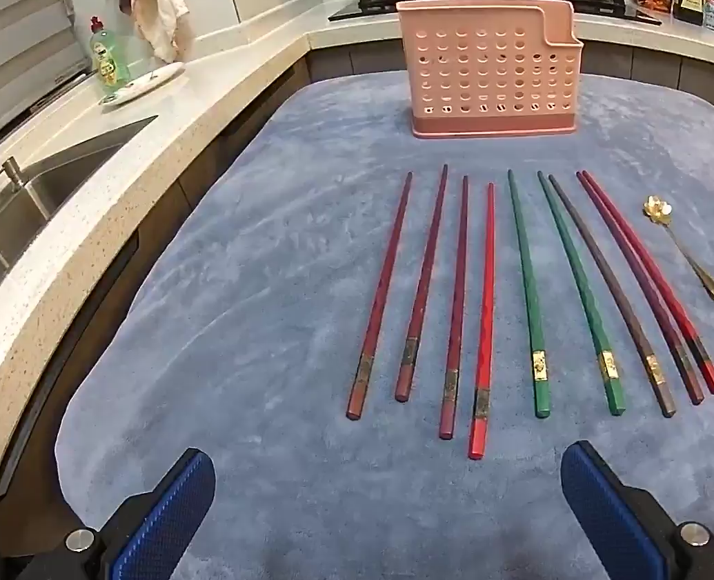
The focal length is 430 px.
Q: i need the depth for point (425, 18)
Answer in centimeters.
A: 33.7 cm
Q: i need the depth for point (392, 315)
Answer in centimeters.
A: 27.1 cm
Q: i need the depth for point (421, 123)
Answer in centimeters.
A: 42.6 cm
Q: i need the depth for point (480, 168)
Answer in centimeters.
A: 37.4 cm
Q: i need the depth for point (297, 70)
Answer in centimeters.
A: 76.6 cm
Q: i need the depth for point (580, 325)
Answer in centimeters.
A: 23.7 cm
